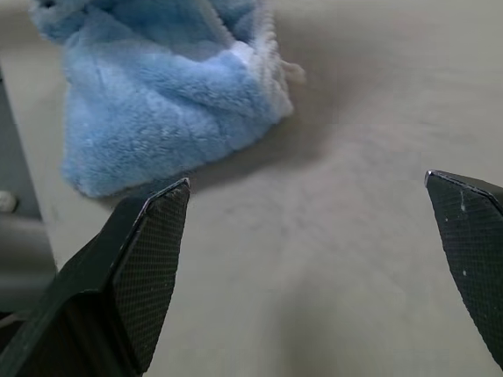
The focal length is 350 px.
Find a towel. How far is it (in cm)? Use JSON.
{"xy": [174, 71], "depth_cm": 15.0}
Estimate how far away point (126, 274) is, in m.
0.06
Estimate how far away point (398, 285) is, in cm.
13.2
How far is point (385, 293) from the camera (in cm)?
13.0
